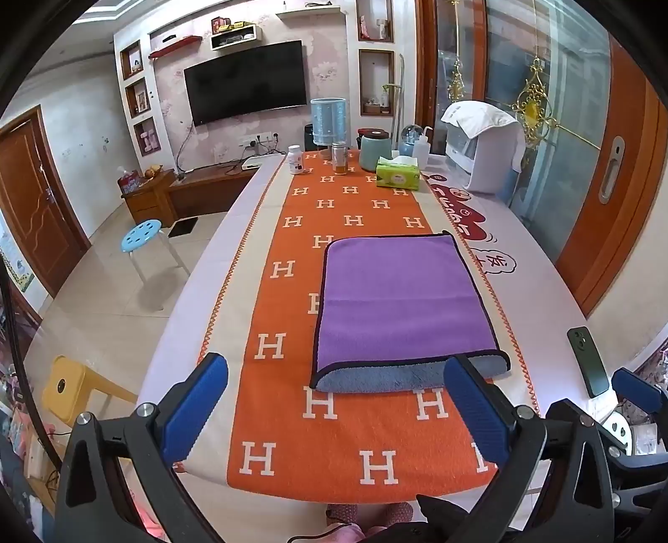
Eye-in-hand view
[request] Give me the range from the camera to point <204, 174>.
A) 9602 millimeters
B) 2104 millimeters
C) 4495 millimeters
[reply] B
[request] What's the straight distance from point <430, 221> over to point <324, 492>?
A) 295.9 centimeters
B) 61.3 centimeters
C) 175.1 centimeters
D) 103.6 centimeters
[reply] B
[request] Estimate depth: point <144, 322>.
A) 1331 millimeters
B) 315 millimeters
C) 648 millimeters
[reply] A
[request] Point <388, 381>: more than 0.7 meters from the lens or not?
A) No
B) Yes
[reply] A
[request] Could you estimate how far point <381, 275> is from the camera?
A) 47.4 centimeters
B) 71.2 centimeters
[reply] A
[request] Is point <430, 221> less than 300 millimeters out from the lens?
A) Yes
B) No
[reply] B
